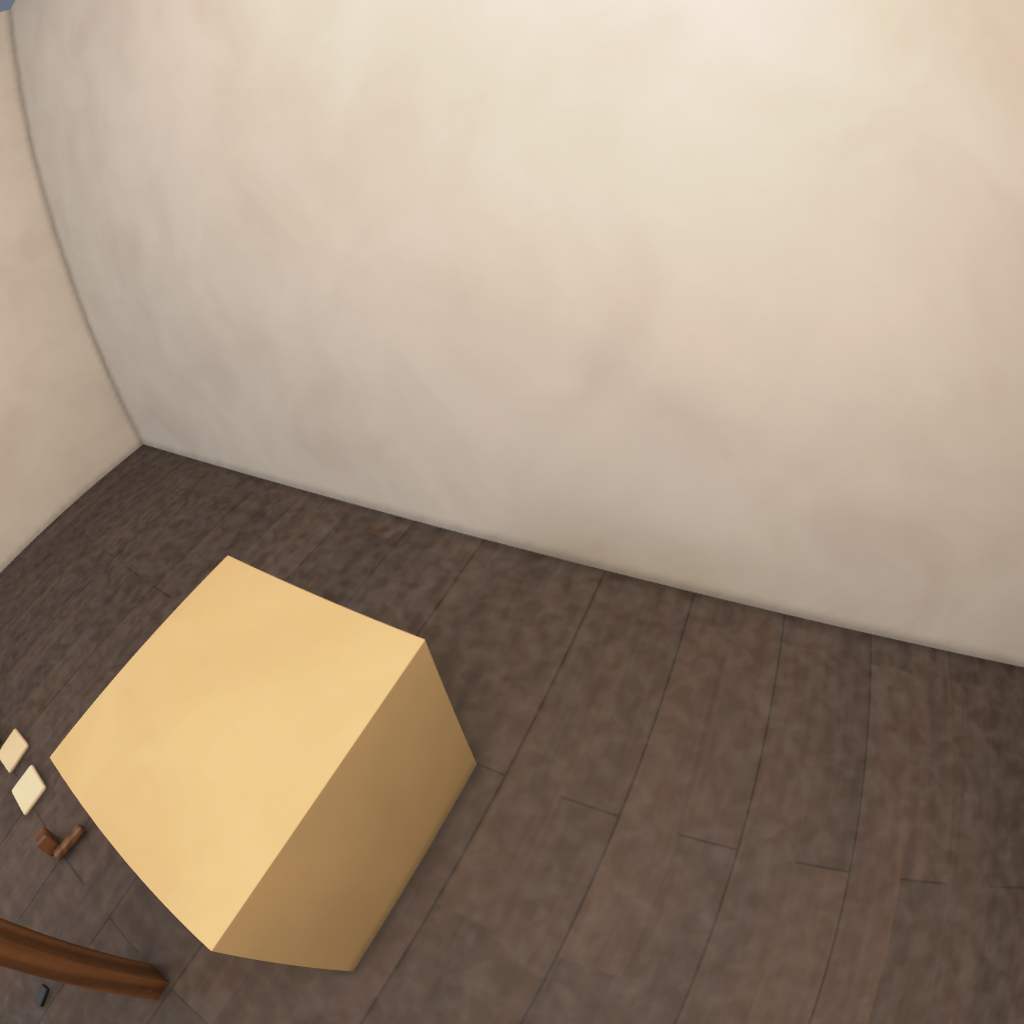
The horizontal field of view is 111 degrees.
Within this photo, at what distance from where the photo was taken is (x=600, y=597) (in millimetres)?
1289

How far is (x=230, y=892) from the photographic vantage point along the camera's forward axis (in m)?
0.428

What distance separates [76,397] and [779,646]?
2.951 m

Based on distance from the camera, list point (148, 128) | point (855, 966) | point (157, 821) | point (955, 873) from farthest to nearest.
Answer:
point (148, 128) > point (955, 873) > point (855, 966) > point (157, 821)

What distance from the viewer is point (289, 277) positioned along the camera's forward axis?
1.173 metres

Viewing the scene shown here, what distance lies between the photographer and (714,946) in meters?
0.644

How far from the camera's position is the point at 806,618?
3.760 ft

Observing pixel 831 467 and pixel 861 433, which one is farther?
pixel 831 467

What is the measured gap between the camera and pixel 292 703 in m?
0.628

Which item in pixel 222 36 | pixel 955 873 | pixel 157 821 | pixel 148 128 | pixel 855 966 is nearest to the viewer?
pixel 157 821

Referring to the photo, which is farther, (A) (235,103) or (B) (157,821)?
(A) (235,103)

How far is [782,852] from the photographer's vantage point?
2.464ft

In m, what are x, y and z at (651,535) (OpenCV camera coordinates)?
(0.328, 0.055, 1.209)

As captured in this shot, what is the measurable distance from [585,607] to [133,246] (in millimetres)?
1910

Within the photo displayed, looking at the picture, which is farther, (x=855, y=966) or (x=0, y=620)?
(x=0, y=620)

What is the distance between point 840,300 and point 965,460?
40.0 centimetres

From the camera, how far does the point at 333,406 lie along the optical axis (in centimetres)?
141.7

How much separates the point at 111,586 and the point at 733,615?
1991 mm

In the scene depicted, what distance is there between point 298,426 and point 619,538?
1.033m

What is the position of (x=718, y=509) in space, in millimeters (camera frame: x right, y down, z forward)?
(444, -5, 1076)

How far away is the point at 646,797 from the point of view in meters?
0.891

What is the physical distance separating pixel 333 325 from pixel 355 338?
0.244 ft

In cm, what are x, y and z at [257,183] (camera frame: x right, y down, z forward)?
(-62.4, -80.5, 101.3)
